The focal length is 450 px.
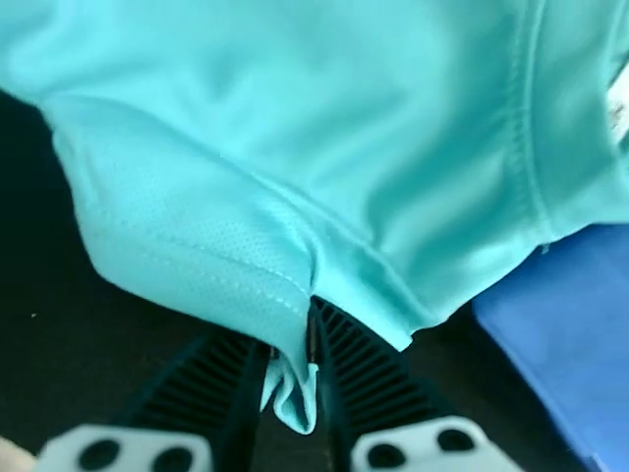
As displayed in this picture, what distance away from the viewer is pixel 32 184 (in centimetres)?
16.5

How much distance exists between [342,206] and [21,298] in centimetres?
14.0

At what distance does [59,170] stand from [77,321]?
2.57 inches

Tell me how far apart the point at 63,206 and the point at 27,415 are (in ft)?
0.362

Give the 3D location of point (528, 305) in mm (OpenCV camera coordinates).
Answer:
(68, 24, 140)

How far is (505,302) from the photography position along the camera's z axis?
14.0 centimetres

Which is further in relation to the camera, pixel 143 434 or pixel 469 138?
pixel 469 138

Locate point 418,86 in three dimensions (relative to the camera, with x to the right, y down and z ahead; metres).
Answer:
(0.033, -0.043, 0.134)

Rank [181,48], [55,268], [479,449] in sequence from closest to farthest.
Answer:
[479,449], [181,48], [55,268]

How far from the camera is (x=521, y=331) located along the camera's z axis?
0.142m

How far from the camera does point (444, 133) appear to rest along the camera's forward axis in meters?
0.138

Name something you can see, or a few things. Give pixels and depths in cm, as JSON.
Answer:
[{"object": "folded blue shirt", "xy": [560, 344], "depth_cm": 14.0}, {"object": "teal shirt", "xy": [324, 129], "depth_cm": 13.7}]

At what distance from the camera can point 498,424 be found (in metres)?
0.216

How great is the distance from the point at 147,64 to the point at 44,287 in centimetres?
10.7

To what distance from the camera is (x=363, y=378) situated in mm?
94

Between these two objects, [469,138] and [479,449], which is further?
[469,138]

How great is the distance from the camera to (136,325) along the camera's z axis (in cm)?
19.0

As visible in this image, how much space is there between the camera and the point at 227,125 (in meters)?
0.134
